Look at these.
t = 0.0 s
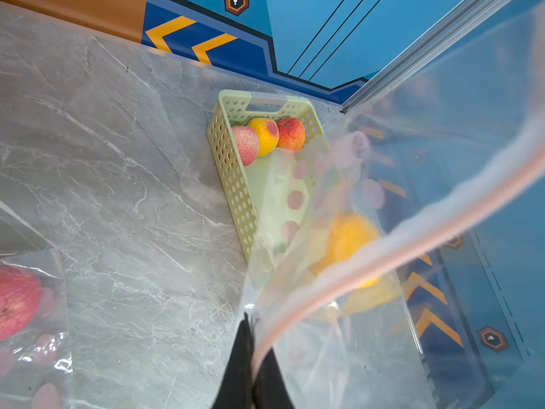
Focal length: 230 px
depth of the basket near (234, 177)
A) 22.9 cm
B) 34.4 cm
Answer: B
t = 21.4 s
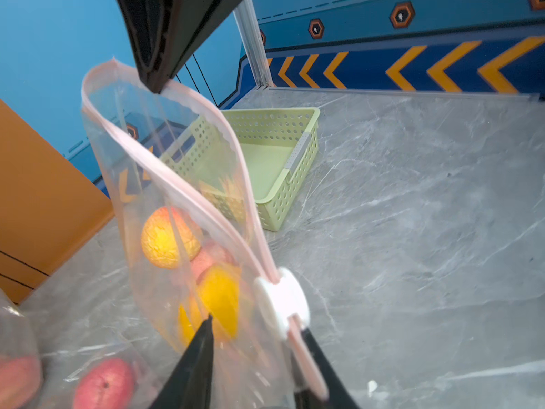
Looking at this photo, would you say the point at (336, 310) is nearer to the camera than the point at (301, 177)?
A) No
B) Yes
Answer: B
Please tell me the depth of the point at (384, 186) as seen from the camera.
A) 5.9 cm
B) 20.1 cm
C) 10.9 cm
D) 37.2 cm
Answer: D
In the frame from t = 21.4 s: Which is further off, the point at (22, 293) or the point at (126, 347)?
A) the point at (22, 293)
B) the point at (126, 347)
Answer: A
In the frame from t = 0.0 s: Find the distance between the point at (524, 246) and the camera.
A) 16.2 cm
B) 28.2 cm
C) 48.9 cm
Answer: C
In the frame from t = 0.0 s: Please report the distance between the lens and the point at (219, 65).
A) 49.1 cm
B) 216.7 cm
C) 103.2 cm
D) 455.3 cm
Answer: A
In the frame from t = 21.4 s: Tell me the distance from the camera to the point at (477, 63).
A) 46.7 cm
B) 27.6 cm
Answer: A
